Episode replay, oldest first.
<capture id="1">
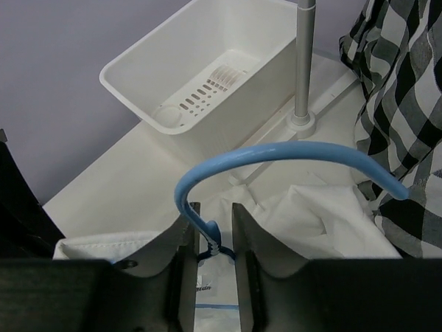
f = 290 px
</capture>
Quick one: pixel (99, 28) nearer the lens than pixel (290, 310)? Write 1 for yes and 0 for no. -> 0
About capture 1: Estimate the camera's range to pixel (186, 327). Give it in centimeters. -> 7.3
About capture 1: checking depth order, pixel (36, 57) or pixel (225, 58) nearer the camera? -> pixel (36, 57)
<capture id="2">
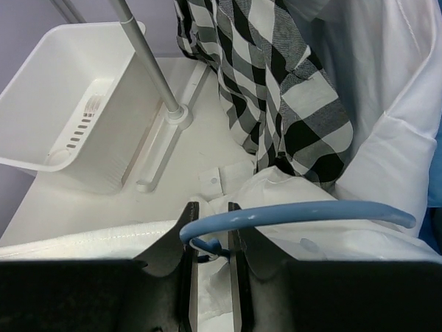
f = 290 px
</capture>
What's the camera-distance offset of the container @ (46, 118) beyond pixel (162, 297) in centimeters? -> 61.6
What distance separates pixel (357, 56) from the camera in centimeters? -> 24.0
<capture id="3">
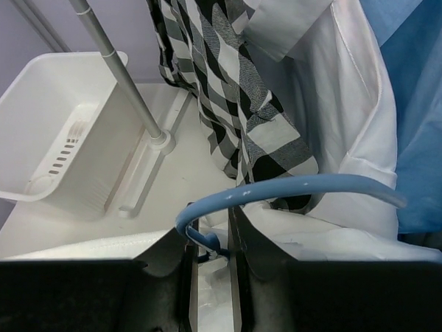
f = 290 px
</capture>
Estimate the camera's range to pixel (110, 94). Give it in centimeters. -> 53.2
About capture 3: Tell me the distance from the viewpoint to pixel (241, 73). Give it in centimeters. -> 24.6
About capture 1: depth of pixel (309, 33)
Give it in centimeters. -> 39.7
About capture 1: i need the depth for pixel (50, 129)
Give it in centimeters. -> 61.3
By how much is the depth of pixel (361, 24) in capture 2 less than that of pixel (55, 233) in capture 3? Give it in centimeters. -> 37.7
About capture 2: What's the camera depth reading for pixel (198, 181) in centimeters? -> 55.9
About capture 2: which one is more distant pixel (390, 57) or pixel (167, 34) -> pixel (167, 34)
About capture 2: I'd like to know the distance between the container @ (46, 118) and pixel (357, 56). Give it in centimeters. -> 66.9
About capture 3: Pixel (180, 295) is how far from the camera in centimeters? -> 6.0
